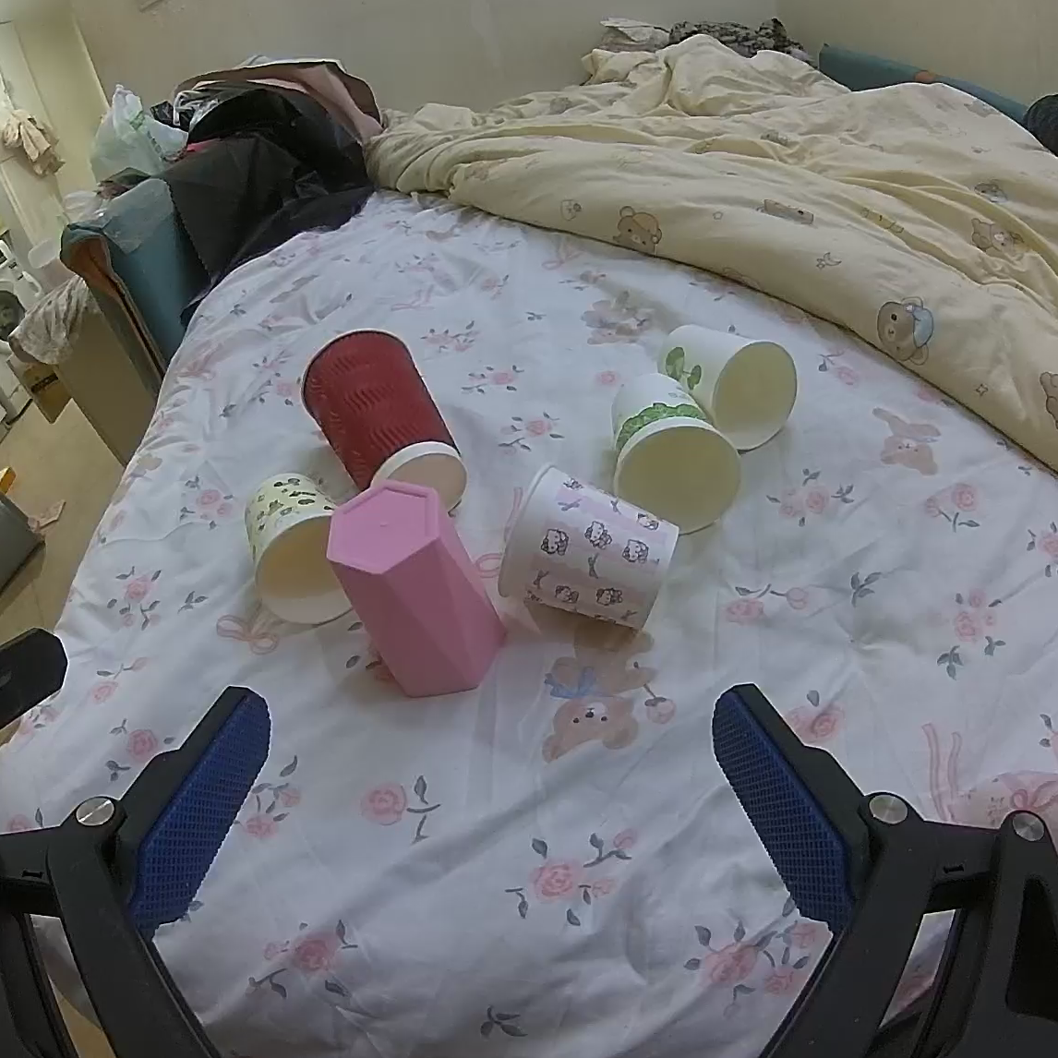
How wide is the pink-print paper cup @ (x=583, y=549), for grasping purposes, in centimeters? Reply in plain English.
Width-wise, the pink-print paper cup @ (x=583, y=549) comes in at 7.1 centimeters.

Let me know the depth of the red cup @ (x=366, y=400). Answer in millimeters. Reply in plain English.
The estimated depth of the red cup @ (x=366, y=400) from the camera is 342 millimeters.

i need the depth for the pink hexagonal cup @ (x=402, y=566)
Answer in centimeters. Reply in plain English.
From where the picture was taken, the pink hexagonal cup @ (x=402, y=566) is about 21.6 centimeters away.

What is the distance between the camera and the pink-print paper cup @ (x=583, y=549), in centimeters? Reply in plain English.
The pink-print paper cup @ (x=583, y=549) appears at a camera distance of 24.8 centimeters.

